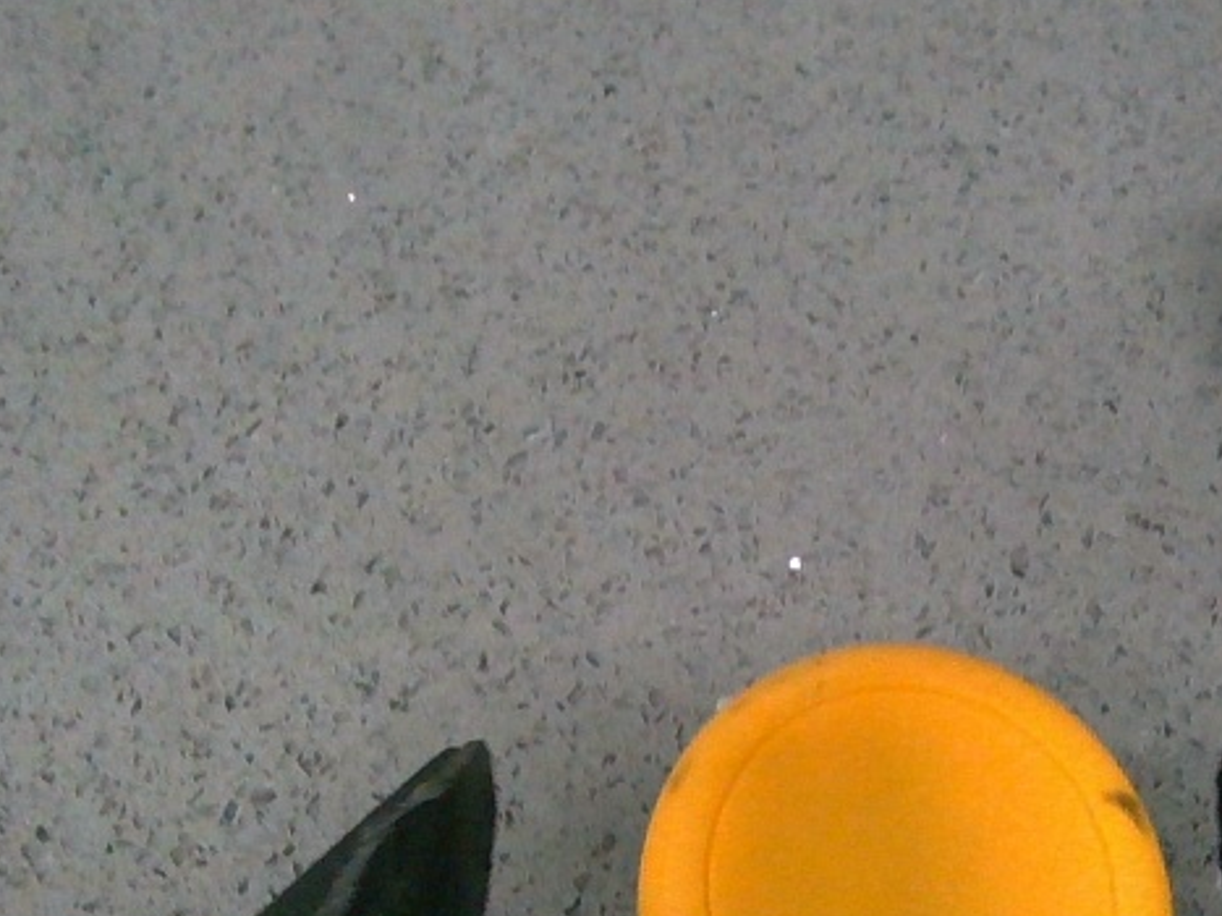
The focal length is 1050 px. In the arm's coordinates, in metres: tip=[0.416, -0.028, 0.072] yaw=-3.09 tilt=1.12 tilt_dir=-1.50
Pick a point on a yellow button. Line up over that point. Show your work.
Yellow button: pixel (906, 893)
Going straight down, the gripper lands at: (833, 766)
Gap right in the picture ≈ 0.004 m
Gap up in the picture ≈ -0.018 m
Picture right, in the arm's axes = (cos(yaw), sin(yaw)) = (cos(-3.09), sin(-3.09)) = (-0.999, -0.052)
Picture up, in the arm's axes = (-sin(yaw), cos(yaw)) = (0.052, -0.999)
Move = gap right × picture right + gap up × picture up = 0.004 × (-0.999, -0.052) + (-0.018) × (0.052, -0.999) = (-0.005, 0.018) m
Goal = tip + move = (0.416, -0.028) + (-0.005, 0.018) = (0.411, -0.010) m
Length of the move = √((-0.005)² + 0.018²) = 0.019 m
Lined up before moving (within 0.02 m)? 0.019 < 0.02, so yes
